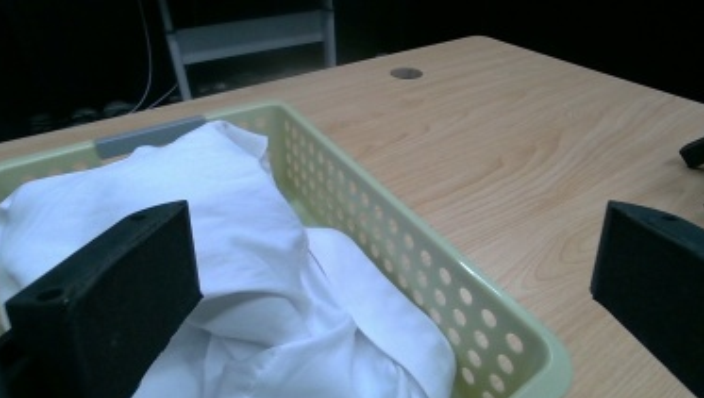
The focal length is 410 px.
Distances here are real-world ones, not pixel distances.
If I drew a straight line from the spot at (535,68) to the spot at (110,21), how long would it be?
70.6 inches

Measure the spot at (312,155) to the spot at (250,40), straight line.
70.4 inches

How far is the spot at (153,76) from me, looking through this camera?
74.0 inches

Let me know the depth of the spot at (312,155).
12.2 inches

